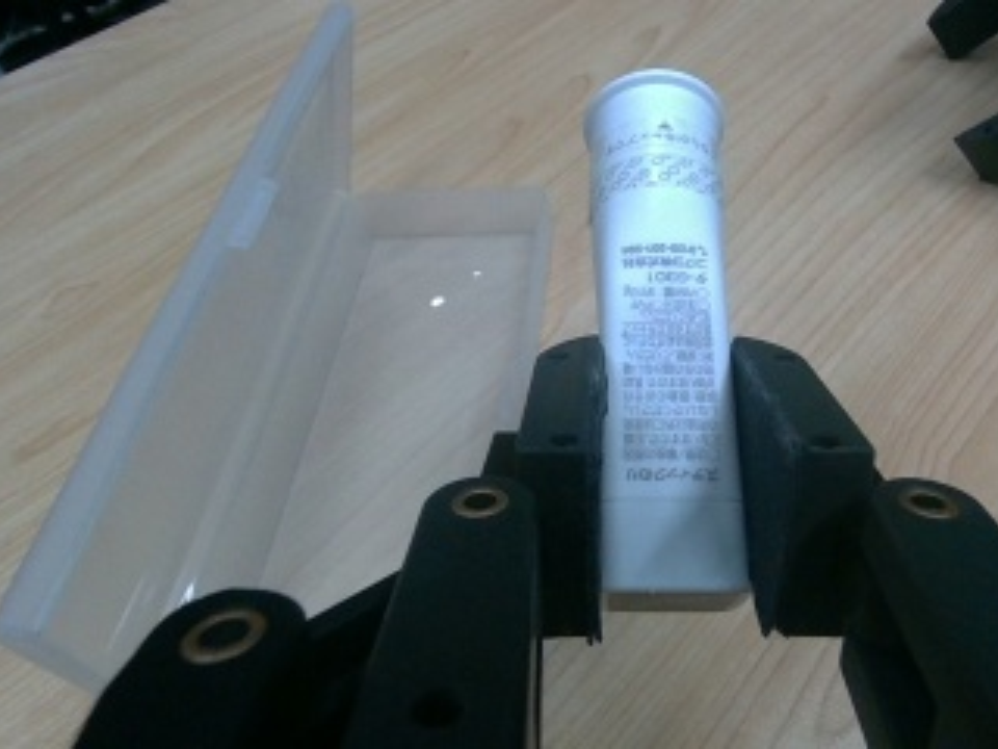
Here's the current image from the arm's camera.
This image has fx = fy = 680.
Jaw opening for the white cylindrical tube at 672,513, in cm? About 1.9 cm.
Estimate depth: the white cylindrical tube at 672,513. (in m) The camera is 0.092 m from the white cylindrical tube at 672,513.
